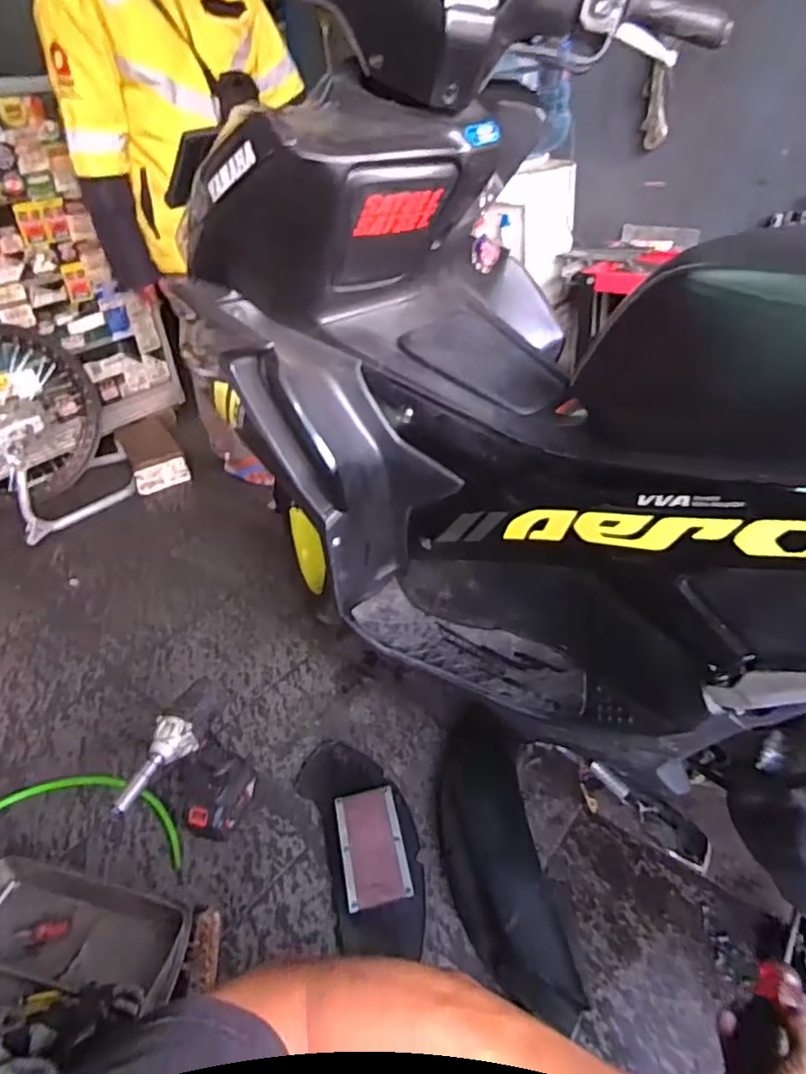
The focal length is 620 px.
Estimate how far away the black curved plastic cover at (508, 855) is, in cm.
85.0
